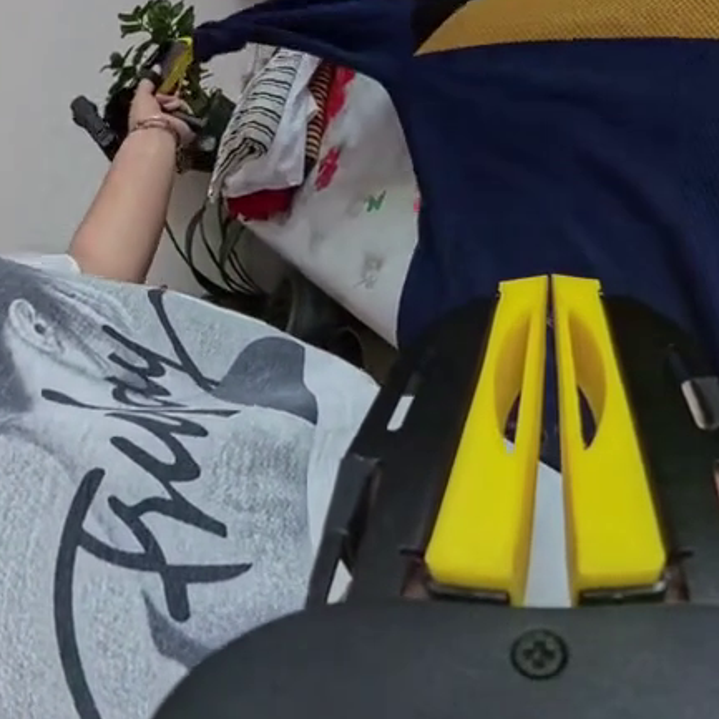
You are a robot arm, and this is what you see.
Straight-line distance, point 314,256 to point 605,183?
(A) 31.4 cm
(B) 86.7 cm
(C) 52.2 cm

C

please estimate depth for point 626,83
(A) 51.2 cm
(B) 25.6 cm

B

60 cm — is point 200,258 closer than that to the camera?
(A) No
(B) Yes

A

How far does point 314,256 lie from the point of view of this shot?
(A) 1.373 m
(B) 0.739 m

B

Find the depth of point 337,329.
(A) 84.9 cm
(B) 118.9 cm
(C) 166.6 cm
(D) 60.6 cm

C

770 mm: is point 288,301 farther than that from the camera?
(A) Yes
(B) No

A

